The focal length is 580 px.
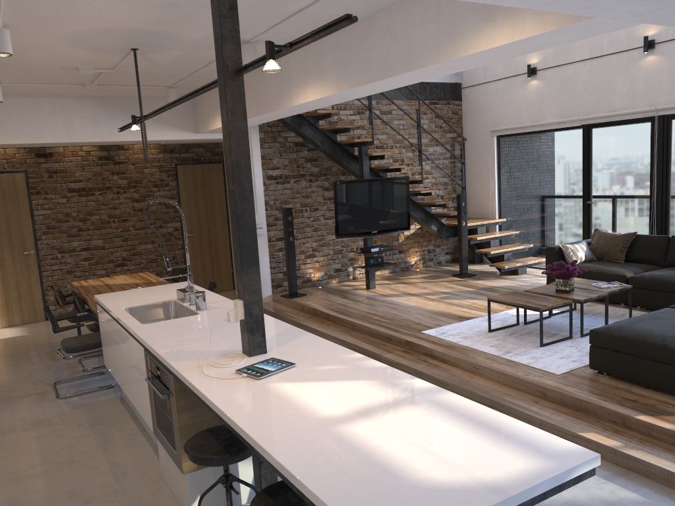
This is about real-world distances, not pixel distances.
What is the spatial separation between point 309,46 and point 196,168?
194 inches

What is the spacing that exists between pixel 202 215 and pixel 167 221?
56 centimetres

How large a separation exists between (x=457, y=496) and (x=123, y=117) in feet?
21.4

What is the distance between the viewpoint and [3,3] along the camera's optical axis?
128 inches

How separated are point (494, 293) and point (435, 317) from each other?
4.49 ft

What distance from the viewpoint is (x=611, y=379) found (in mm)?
4262

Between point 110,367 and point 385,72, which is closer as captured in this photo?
point 385,72

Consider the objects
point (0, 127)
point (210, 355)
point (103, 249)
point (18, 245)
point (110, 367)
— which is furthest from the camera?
point (103, 249)

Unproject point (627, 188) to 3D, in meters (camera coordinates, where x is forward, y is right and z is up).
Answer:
(7.45, 3.70, 0.94)

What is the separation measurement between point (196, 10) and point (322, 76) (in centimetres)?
126

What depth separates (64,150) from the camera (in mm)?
8246

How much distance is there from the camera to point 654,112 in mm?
6932

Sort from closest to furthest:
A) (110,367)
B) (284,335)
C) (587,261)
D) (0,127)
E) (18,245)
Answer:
(284,335)
(110,367)
(0,127)
(587,261)
(18,245)

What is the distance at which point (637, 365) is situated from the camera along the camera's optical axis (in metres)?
4.06

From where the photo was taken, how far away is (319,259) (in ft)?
28.0

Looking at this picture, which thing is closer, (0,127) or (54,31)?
(54,31)

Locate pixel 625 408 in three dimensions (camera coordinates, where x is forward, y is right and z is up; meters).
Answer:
(3.76, 1.85, -0.94)

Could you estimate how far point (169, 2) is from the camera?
3.44 metres

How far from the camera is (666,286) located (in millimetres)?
5846

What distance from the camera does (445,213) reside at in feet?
28.6

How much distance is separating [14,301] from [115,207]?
189 cm

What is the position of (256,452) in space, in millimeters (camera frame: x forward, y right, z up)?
(2088, -291, -680)

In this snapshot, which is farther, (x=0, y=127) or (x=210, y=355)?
(x=0, y=127)
